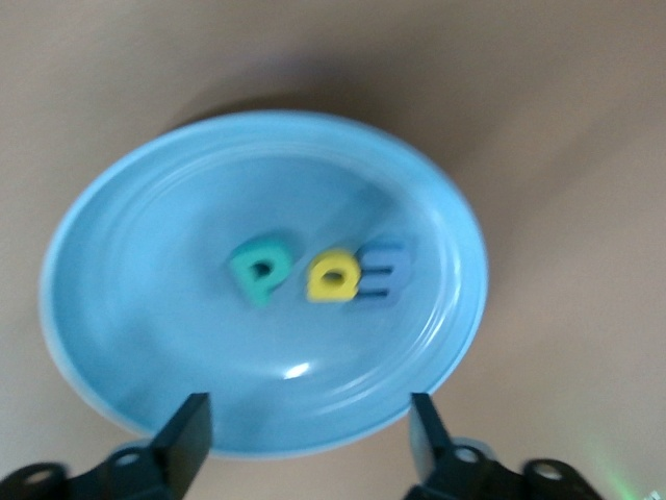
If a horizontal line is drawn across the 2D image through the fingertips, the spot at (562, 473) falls below it.
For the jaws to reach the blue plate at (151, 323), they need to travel 8.1 cm to the left, 2.5 cm up and 3.6 cm forward.
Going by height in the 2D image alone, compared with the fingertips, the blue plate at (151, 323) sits higher.
